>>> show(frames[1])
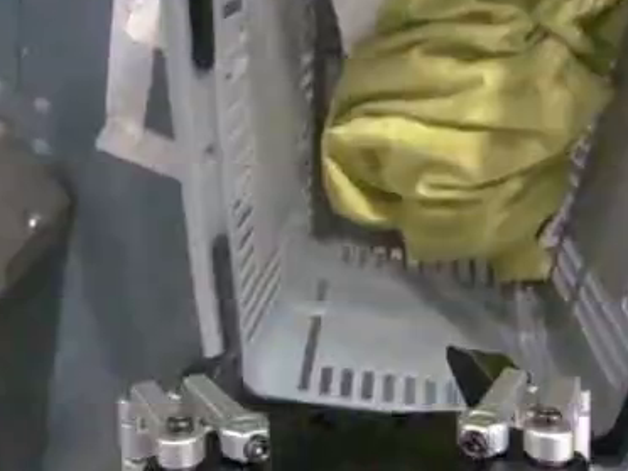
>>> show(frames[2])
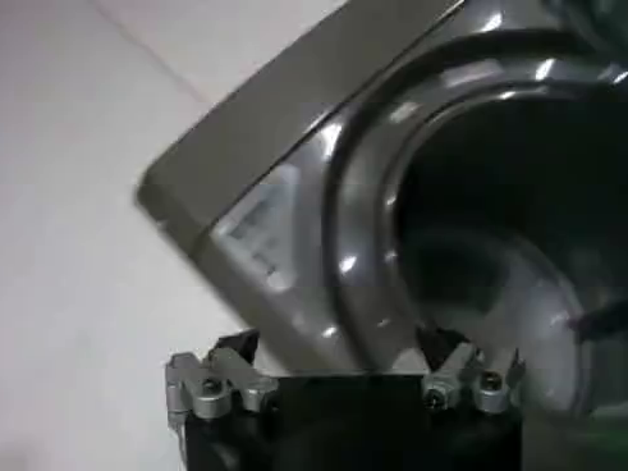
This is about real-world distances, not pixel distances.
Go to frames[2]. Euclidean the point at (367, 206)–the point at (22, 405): 136 centimetres
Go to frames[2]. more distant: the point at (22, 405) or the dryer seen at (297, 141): The point at (22, 405)
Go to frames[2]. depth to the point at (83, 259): 149 centimetres
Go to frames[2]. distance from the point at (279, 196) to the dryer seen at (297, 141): 8 centimetres
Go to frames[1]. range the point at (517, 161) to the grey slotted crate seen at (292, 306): 23 centimetres
